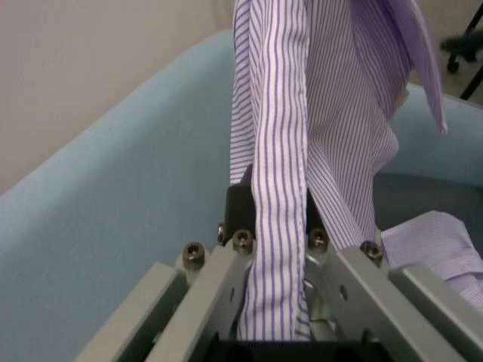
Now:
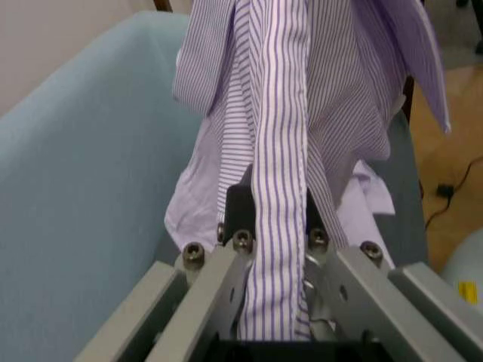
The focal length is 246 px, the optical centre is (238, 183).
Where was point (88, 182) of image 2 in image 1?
[164, 194]
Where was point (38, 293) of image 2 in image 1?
[109, 298]
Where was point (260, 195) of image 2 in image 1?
moved
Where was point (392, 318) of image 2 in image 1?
on the gripper
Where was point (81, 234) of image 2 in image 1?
[152, 246]
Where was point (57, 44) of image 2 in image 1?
[151, 52]
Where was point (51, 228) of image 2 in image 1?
[128, 235]
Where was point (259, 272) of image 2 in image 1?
moved
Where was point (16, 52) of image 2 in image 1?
[119, 57]
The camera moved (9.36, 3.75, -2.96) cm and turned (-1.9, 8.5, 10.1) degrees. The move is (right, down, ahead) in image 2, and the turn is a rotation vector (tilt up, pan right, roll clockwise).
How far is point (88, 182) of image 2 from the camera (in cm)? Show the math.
In image 1: (164, 194)
Lens distortion: small
Without the rotation = (164, 194) rotated by (1.9, -8.5, -10.1) degrees = (125, 203)
Shift in x = 125 - 88 = 37 px
Pixels from centre = 125 - 238 = -113 px
Depth = (focal length * move right - pixels from centre * move ahead) / shift = (246 * 9.36 - (-113) * (-2.96)) / 37 = (2302.56 - 334.48) / 37 = 1968.08 / 37 = 53.2 cm
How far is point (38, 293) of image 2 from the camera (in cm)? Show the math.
In image 1: (109, 298)
Lens distortion: small, but non-square pixels can throw off triangulation
Depth by eye ≈ 44.2 cm
